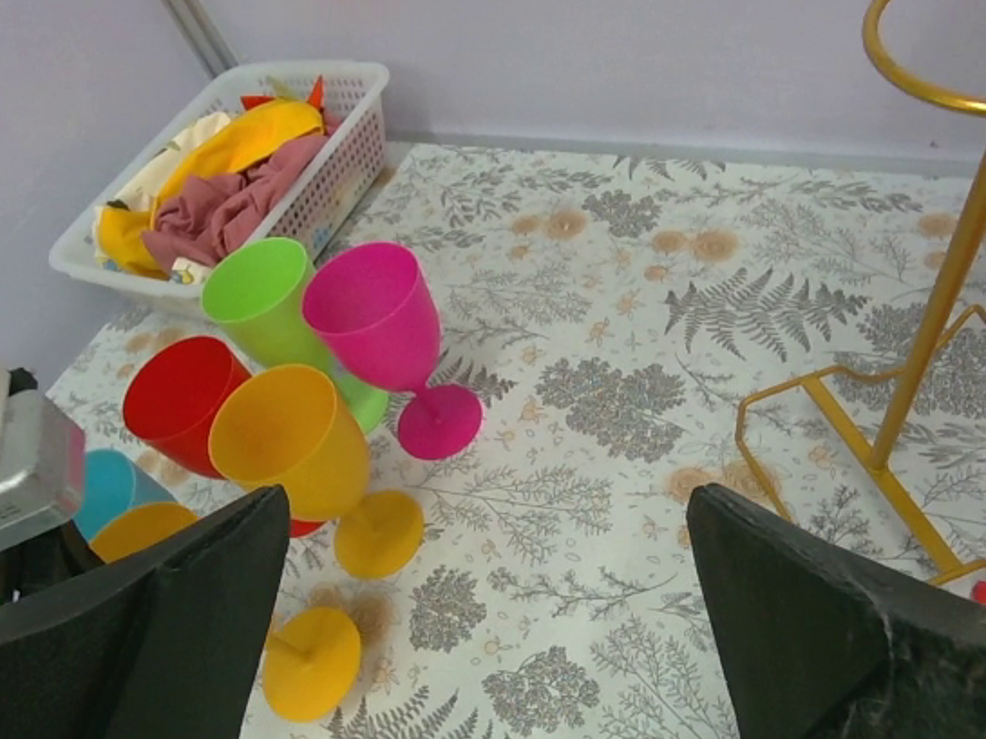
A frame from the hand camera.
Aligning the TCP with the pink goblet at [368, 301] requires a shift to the left.
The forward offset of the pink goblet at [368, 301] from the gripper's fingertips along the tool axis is 311mm.
